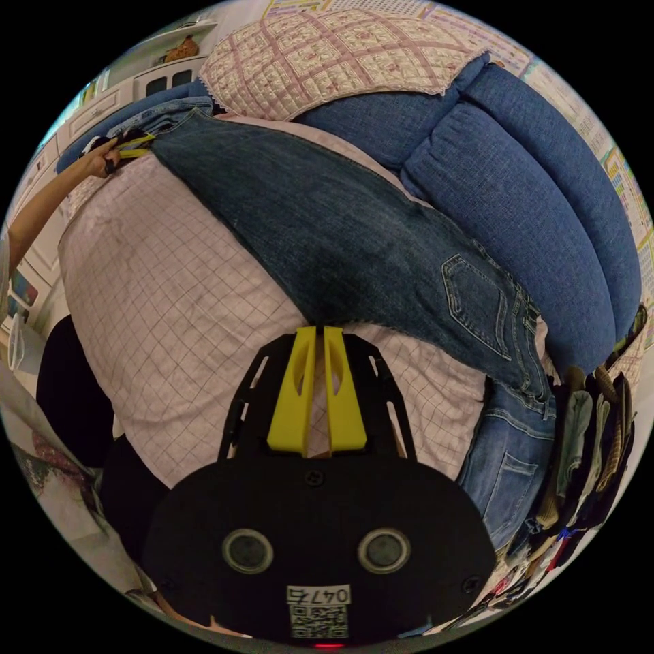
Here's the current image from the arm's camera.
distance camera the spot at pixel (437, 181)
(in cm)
42.4 cm
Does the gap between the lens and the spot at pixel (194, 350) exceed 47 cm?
No
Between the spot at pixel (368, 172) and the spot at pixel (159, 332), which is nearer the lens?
The spot at pixel (159, 332)
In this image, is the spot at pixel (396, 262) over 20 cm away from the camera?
Yes
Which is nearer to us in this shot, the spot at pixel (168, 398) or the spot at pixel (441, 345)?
The spot at pixel (168, 398)
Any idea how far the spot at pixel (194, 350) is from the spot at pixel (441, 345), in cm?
40.2 cm
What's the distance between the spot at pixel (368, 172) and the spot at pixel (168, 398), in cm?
69.7 cm
